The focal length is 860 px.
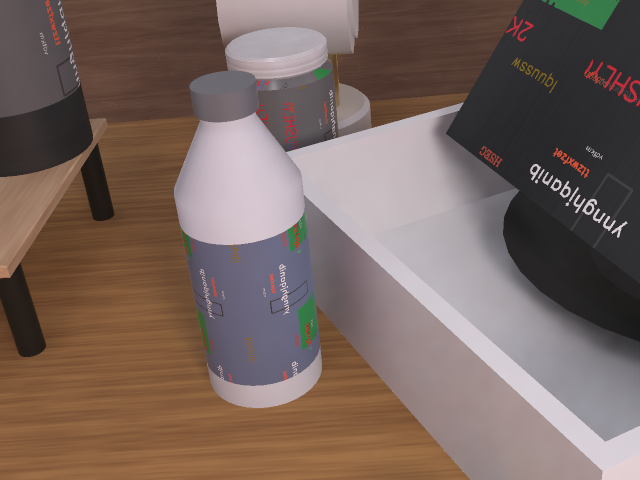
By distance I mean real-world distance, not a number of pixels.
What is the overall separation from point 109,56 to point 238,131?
0.69 m

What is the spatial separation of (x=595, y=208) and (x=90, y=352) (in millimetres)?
292

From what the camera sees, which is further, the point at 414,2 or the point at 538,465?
the point at 414,2

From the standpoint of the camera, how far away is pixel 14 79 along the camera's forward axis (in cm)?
52.3

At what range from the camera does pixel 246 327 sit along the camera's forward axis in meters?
0.42

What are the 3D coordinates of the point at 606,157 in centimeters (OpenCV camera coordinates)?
(14.7, -4.2, 44.2)

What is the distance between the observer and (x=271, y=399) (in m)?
0.44

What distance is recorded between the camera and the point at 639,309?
471mm

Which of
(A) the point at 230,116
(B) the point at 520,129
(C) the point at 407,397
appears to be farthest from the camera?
(B) the point at 520,129

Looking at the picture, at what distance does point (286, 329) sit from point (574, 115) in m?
0.19

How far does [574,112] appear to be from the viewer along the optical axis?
46.4 cm

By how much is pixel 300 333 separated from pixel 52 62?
0.804 feet

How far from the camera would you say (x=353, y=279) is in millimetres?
452

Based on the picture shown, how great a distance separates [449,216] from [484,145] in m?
0.09

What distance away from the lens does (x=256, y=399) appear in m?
0.44

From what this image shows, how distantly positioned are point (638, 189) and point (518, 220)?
127mm

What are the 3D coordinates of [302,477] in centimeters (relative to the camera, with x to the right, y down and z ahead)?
(-0.8, 11.1, 40.2)

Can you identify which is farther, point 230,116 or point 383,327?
point 383,327

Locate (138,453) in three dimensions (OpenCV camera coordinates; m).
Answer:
(-0.090, 0.105, 0.425)

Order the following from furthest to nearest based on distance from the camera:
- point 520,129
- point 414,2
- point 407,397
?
point 414,2 > point 520,129 > point 407,397

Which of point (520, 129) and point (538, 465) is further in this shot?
point (520, 129)

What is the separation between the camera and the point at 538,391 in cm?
32.8

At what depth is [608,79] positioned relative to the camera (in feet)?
1.48
